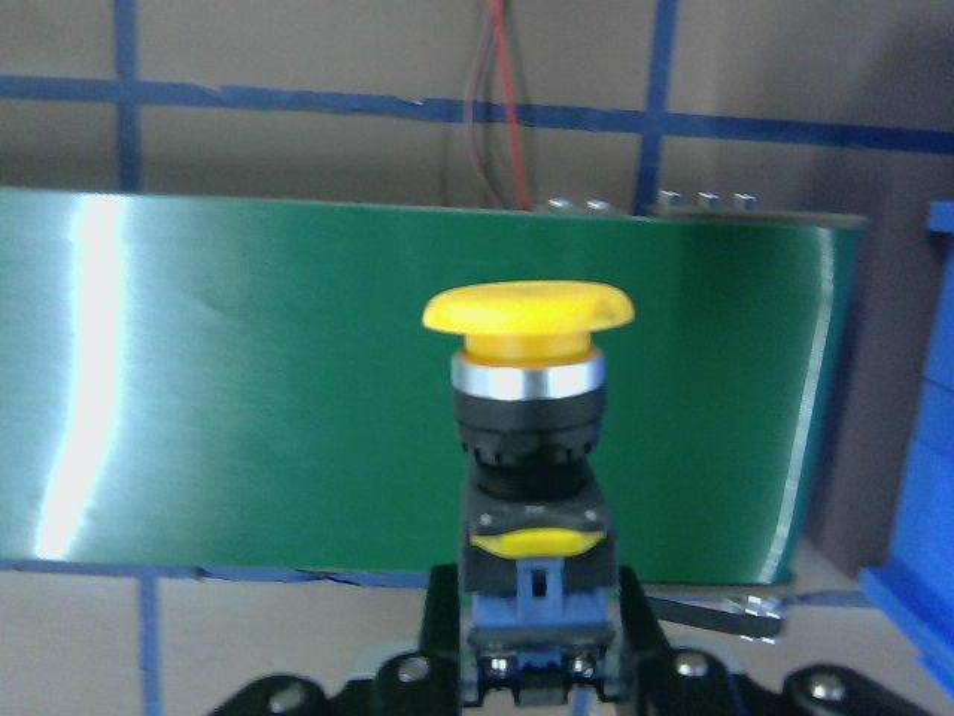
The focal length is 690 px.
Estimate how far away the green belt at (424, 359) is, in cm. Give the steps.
Actual size: about 14.4 cm
Edges: (417, 570), (429, 211)
Size in the image = sqrt((429 - 417)^2 + (570 - 211)^2) = 359 px
Depth = focal length * actual size / size in the image = 690 * 14.4 / 359 = 27.7 cm
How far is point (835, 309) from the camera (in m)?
0.266
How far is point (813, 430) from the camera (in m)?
0.278
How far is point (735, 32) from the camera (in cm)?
30.5
